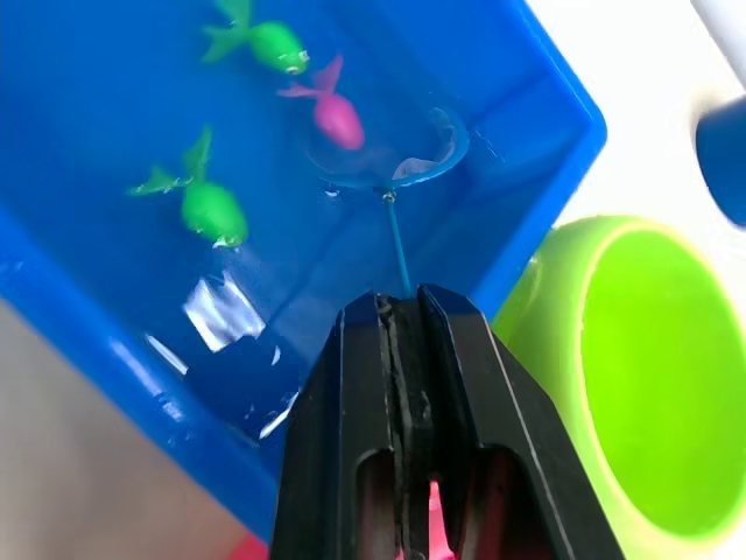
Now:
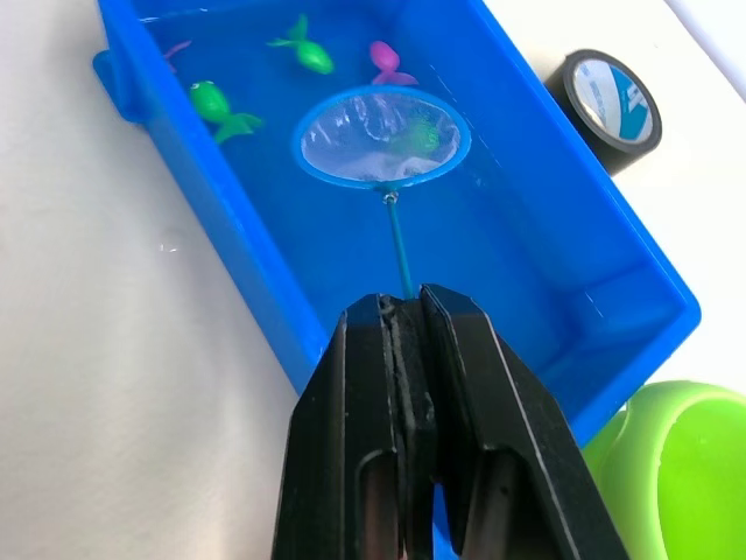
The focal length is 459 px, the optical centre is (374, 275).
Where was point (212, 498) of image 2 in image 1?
out of view
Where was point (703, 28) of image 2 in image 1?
out of view
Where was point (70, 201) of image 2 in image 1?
out of view
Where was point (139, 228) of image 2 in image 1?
out of view
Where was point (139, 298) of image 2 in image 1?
out of view
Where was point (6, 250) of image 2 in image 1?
out of view
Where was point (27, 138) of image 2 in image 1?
out of view
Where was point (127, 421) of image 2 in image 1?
out of view
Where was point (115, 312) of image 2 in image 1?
out of view
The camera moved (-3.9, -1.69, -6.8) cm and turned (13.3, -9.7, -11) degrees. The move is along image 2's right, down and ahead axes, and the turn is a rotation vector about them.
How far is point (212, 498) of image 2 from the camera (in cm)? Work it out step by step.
In image 1: out of view, so can't triangulate
Depth by eye ≈ 20.9 cm
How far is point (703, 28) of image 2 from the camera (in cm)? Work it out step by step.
In image 1: out of view, so can't triangulate
Depth by eye ≈ 56.7 cm
